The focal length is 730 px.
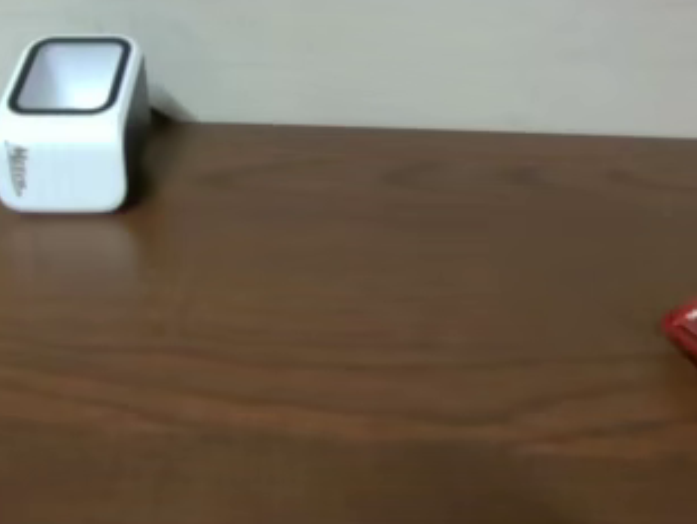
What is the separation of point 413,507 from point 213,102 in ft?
1.34

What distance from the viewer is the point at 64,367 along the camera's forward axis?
14.38 inches

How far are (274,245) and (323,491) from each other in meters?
0.19

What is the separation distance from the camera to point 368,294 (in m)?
0.41

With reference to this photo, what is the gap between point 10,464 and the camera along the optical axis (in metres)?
0.32

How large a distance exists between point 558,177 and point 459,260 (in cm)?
14.0

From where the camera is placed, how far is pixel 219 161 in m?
0.56

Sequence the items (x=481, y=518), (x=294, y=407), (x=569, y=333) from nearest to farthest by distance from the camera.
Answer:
(x=481, y=518)
(x=294, y=407)
(x=569, y=333)

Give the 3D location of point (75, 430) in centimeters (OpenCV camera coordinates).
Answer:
(-12.3, 7.6, 33.1)

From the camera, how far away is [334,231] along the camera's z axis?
47.2cm

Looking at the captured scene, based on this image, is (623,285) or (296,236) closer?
(623,285)

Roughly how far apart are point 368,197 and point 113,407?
23.6 cm

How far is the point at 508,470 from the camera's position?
1.018ft

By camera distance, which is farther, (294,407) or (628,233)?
(628,233)

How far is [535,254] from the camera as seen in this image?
450 millimetres

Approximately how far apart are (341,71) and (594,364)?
1.065ft

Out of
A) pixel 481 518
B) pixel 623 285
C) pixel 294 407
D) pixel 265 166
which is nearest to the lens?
pixel 481 518

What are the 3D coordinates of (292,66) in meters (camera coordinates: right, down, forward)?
(-0.045, -0.157, 0.583)

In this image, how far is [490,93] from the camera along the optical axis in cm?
58.4

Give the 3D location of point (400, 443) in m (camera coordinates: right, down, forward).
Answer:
(0.023, 0.079, 0.323)

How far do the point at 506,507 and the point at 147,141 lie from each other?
422 millimetres

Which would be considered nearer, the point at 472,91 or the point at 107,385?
the point at 107,385

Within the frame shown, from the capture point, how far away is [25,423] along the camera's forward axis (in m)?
0.34
